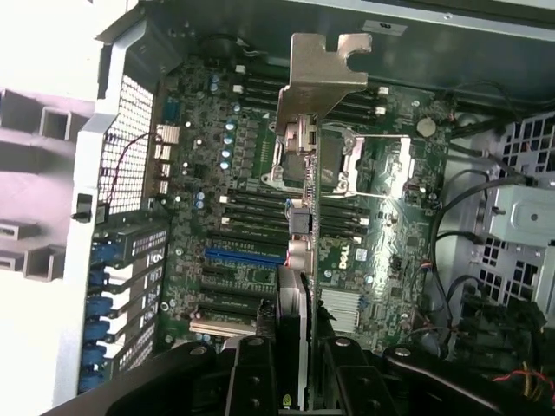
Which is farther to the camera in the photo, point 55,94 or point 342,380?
point 55,94

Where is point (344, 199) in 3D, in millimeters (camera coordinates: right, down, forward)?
(72, -13, 365)

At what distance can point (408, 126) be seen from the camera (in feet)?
1.181

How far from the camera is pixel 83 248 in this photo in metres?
0.223

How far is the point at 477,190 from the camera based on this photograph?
31.0 centimetres

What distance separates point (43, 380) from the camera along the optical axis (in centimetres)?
40.7

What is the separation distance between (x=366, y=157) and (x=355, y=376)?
302mm

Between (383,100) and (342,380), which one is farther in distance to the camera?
(383,100)

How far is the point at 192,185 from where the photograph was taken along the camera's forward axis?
1.206 ft

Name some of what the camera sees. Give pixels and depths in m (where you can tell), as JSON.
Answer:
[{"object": "gpu", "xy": [301, 251]}, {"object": "motherboard", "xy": [390, 217], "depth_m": 0.367}]

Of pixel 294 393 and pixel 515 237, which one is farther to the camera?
pixel 515 237

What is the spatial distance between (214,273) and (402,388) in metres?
0.294

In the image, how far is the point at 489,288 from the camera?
36.0cm

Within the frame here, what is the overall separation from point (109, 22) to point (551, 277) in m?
0.392

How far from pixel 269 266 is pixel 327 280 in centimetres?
6.5

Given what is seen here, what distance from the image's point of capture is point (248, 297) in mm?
373

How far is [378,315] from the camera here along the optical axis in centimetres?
37.5

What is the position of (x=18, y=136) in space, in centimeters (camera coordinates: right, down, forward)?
(-29.0, -8.5, 37.9)
